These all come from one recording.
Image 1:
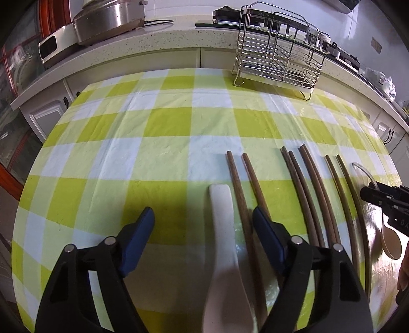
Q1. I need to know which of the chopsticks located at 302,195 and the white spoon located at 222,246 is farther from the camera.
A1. The chopsticks.

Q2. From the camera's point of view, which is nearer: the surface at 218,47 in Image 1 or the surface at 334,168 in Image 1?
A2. The surface at 334,168 in Image 1.

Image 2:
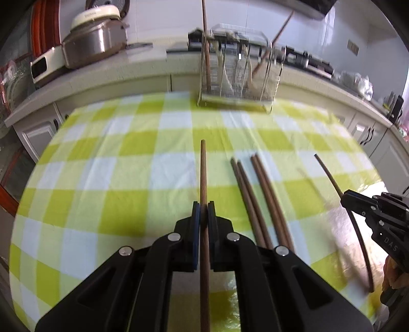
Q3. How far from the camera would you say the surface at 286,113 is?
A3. 32.7 centimeters.

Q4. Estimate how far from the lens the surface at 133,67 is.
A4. 27.1 centimeters.

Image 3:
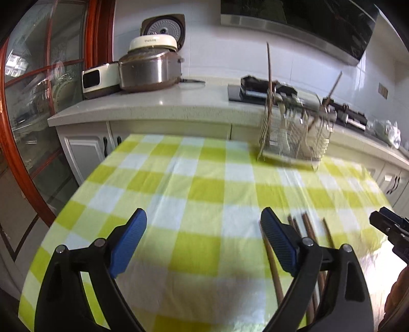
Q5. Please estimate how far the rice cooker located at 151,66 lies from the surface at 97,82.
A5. 31.1 centimeters.

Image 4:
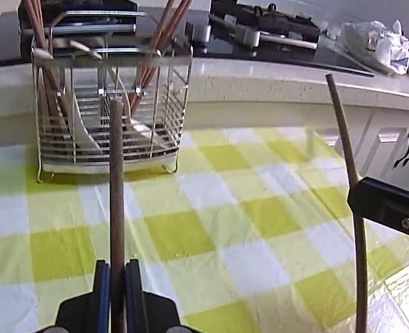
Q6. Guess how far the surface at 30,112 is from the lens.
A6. 34.9 centimeters.

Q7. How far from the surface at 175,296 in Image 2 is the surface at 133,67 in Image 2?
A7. 39.5 centimeters.

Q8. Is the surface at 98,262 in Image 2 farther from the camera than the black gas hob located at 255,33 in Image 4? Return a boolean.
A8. False

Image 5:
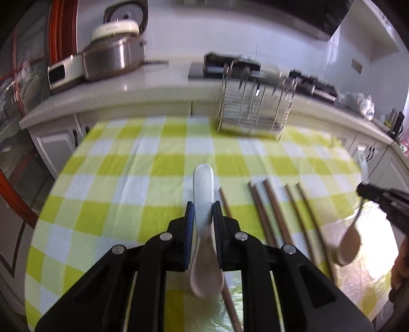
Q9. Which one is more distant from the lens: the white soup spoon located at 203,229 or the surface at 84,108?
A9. The surface at 84,108.

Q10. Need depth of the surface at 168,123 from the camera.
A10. 38.3 centimeters.

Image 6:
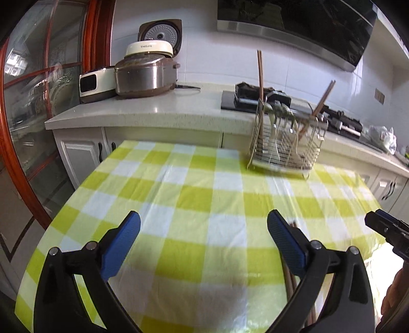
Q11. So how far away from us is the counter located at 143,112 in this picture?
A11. 36.9 centimeters.

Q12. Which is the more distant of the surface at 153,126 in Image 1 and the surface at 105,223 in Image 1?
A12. The surface at 153,126 in Image 1.

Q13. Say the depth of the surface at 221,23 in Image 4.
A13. 77.8 centimeters.

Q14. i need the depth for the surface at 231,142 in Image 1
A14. 17.1 centimeters.

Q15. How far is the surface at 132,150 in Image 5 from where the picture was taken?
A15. 30.2 centimeters.

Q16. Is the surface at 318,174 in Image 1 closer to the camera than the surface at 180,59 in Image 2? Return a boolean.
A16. True

